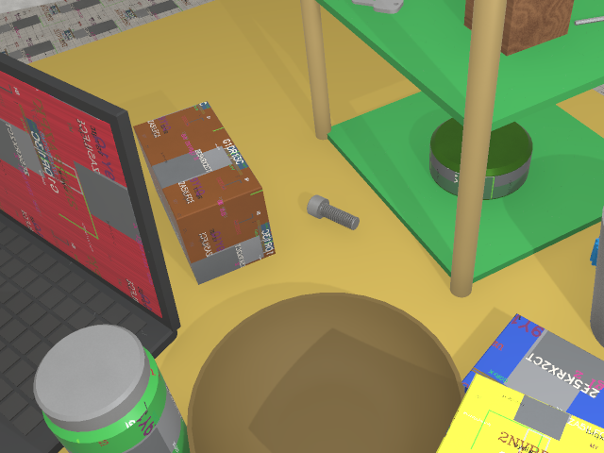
Could you work out the distance between the bolt seen at column 330, row 212 and the jar seen at column 108, row 395? Report lengths in cm.
27.4
Tell me how far into the scene the key seen at column 382, row 5 sits, measured from the camera. Report lengths in cm.
50.7
Would the box seen at column 206, row 192 be farther from the viewpoint than the jar seen at column 108, row 395?
Yes
Of the bolt seen at column 330, row 212 and the surface at column 138, row 102, which one is farther from the camera?
surface at column 138, row 102
Tell me which of the surface at column 6, row 266 and the surface at column 587, row 31 sits nearer to the lens.
surface at column 587, row 31
